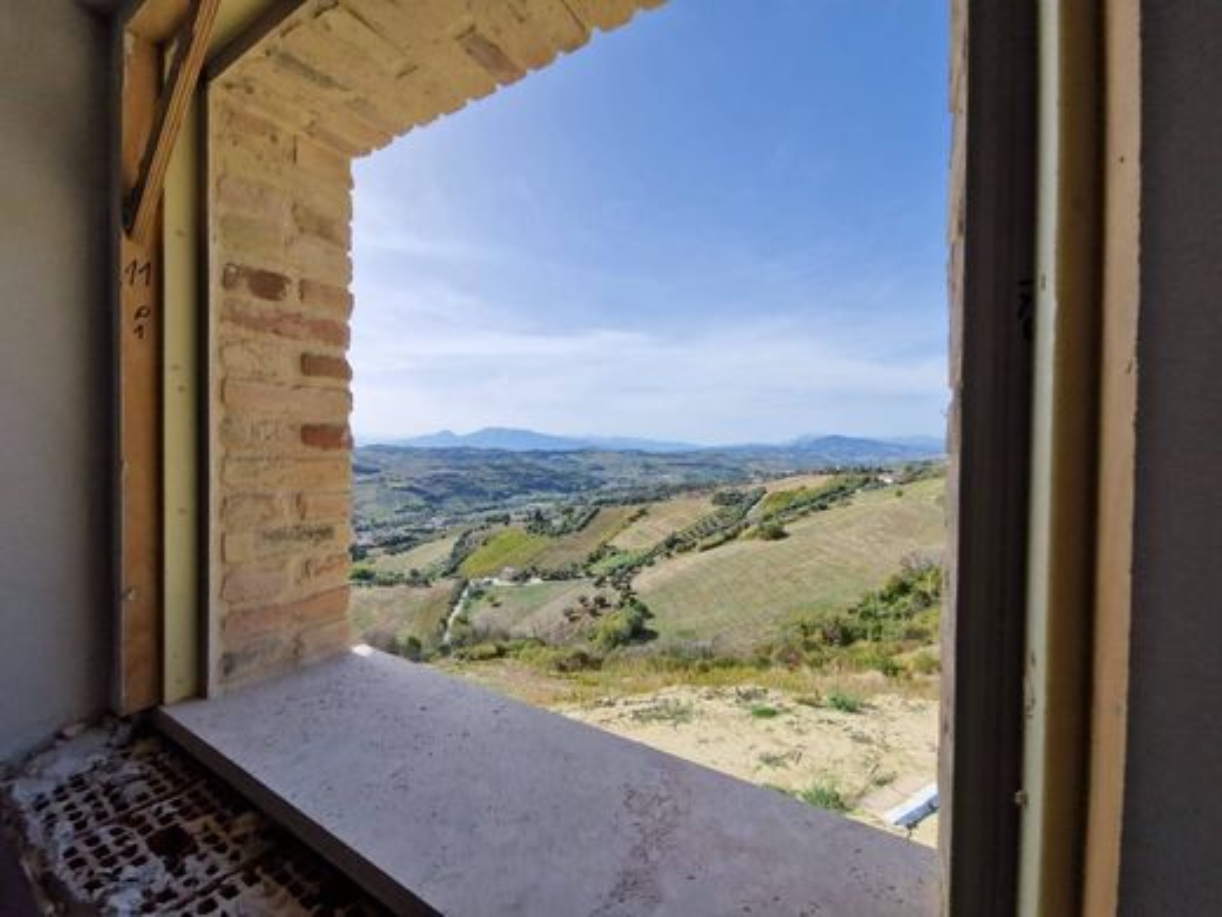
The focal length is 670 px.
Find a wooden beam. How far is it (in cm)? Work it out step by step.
Location: (139, 410)
Endpoints: (139, 38), (139, 706)
Size in the image = 706 - 38 = 668 px
Actual size: about 115.0 cm
Depth = focal length * actual size / size in the image = 670 * 115.0 / 668 = 115.3 cm
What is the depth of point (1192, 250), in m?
0.503
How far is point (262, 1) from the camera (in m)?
1.088
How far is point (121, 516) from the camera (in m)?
1.141
